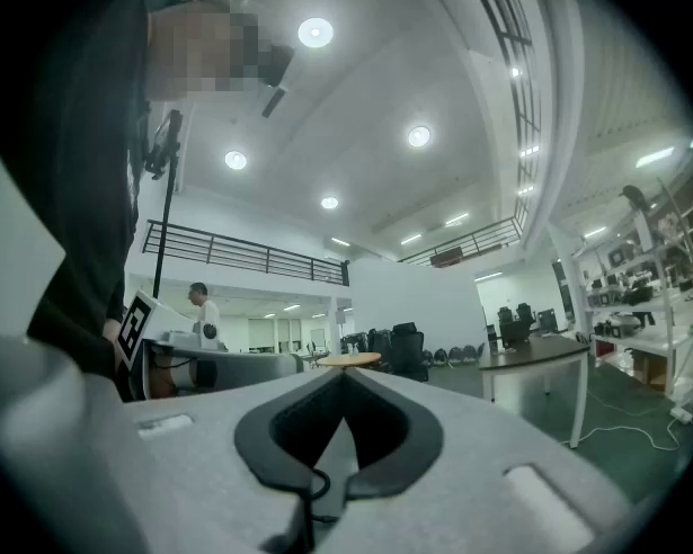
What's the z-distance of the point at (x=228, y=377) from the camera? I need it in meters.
0.091 meters, roughly.
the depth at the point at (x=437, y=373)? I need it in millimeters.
It's roughly 3076 millimeters from the lens.
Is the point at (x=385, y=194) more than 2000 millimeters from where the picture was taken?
yes
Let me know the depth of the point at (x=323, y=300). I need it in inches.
Approximately 214.9 inches.
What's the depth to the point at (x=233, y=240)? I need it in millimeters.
It's 3667 millimeters away.
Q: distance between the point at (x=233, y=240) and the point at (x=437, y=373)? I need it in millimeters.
Around 5608 millimeters.
